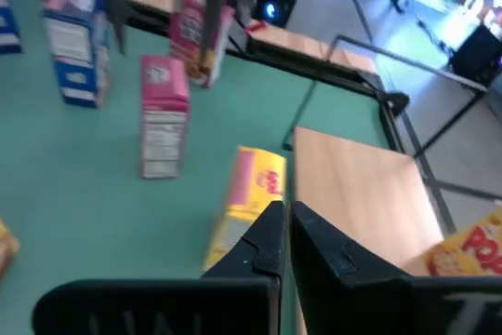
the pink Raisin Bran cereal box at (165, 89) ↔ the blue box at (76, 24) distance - 133 millimeters
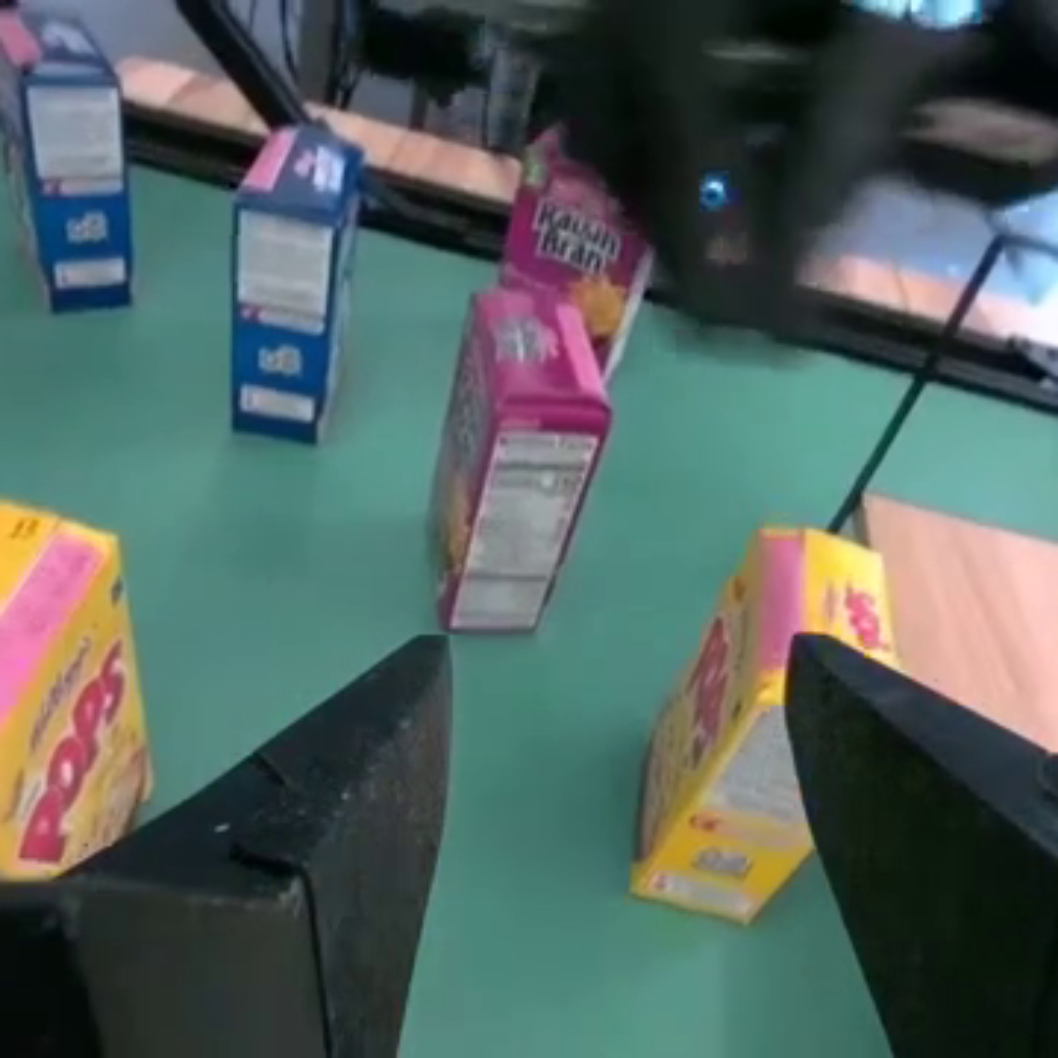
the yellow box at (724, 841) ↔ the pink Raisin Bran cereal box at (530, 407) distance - 153 millimeters
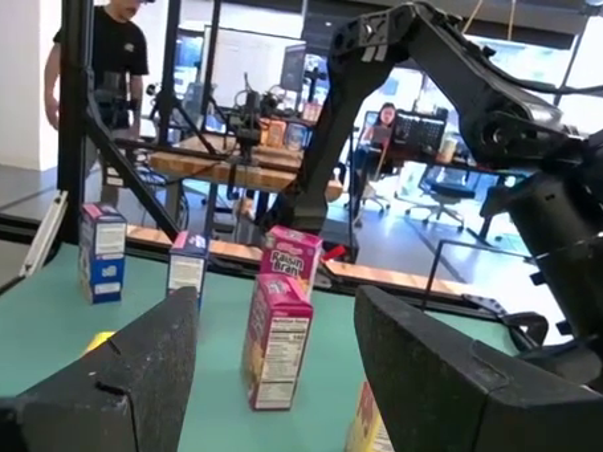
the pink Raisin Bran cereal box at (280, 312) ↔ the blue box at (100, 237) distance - 285 millimeters
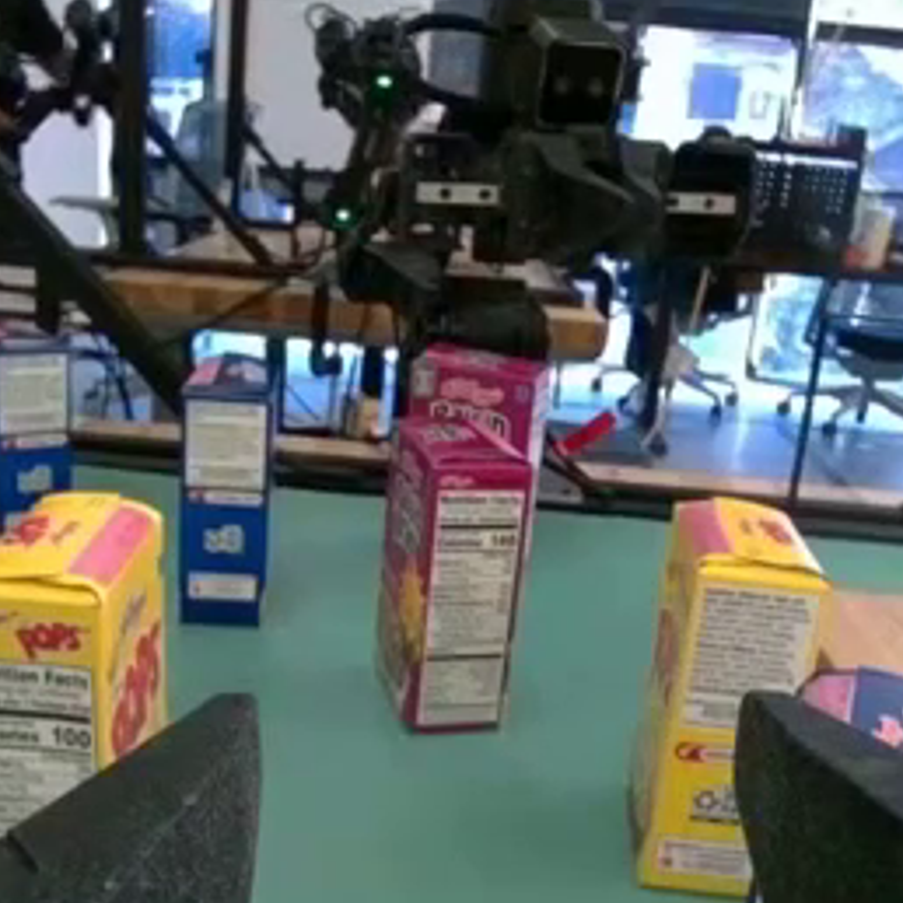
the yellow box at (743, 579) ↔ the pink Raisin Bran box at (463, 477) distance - 131 millimeters
